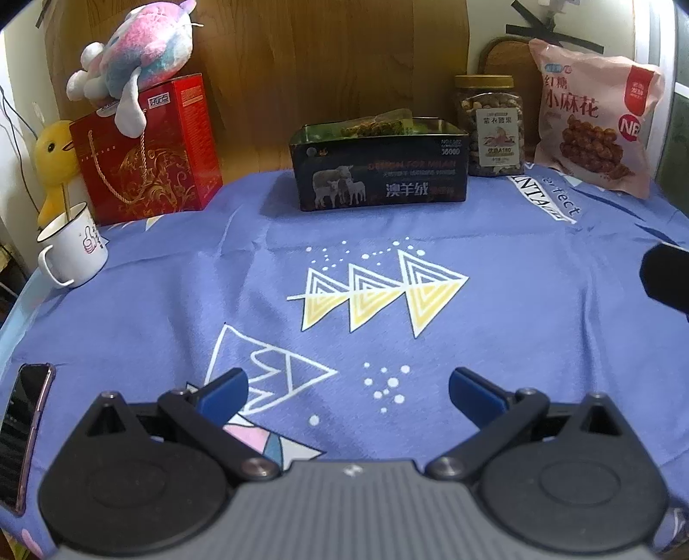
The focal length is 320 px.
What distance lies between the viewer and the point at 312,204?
36.1 cm

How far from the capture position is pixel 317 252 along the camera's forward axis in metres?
0.30

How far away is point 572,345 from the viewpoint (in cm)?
19.7

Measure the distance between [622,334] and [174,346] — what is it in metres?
0.37

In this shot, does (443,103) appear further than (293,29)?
Yes

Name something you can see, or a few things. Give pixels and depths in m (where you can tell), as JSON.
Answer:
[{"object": "white mug", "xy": [71, 252]}, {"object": "sealed pink snack bag", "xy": [598, 116], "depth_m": 0.312}, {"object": "red gift box", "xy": [146, 150], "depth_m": 0.338}, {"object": "dark tin box", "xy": [379, 170], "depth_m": 0.337}, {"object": "plush toy", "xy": [138, 51]}, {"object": "clear jar", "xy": [491, 125]}]

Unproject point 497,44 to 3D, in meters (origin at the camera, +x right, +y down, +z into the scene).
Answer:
(0.233, -0.406, 0.358)

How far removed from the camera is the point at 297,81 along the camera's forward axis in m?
0.41

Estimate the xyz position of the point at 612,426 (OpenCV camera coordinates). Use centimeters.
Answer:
(7.2, 3.6, 6.1)

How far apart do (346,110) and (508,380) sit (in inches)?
17.64

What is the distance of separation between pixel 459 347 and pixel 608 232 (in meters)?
0.27

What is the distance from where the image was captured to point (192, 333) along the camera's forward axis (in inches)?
9.08

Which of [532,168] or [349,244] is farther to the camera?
[532,168]

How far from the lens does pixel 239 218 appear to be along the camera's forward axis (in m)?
0.35

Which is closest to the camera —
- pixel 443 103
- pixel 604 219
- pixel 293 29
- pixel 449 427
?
pixel 449 427

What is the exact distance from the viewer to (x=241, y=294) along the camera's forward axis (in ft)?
0.86

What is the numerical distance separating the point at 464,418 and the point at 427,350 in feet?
0.18

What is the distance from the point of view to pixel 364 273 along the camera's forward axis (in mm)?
273
